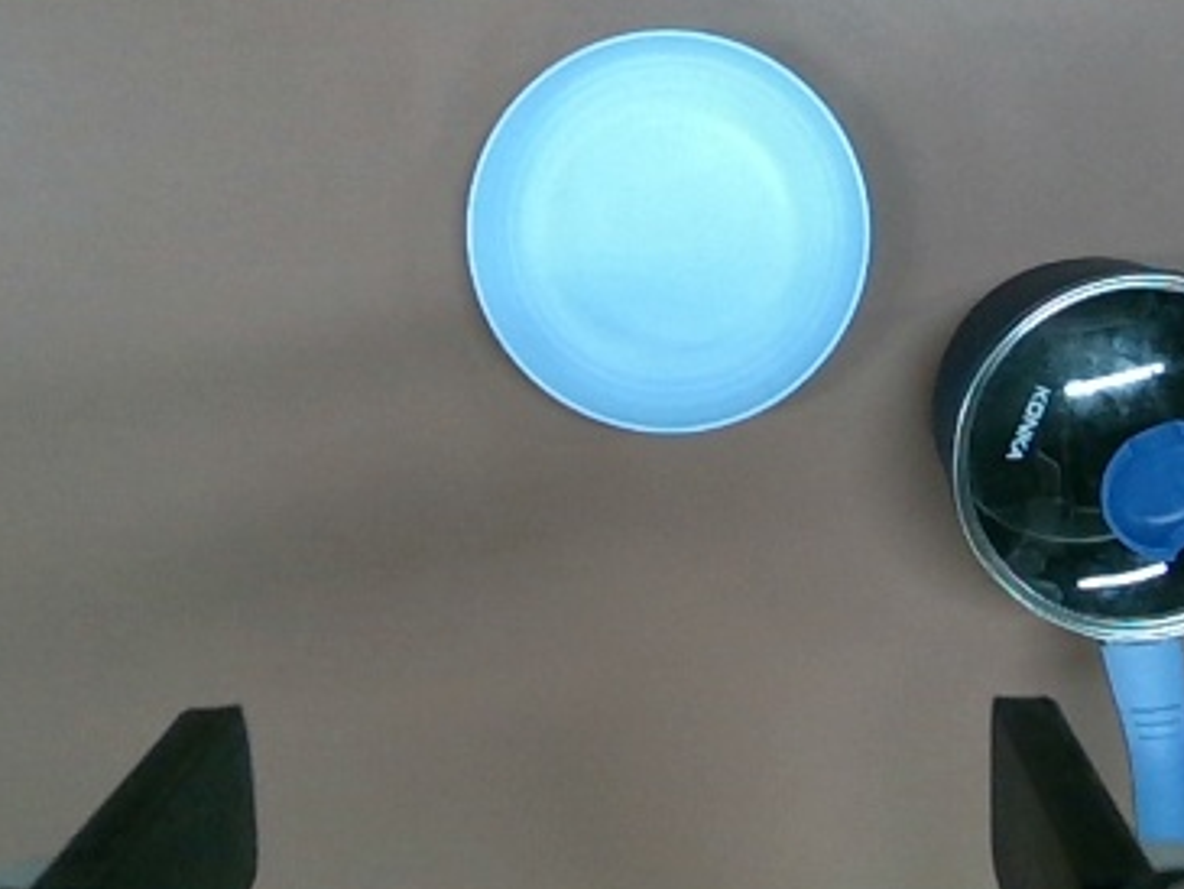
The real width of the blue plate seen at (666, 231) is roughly 7.9 inches.
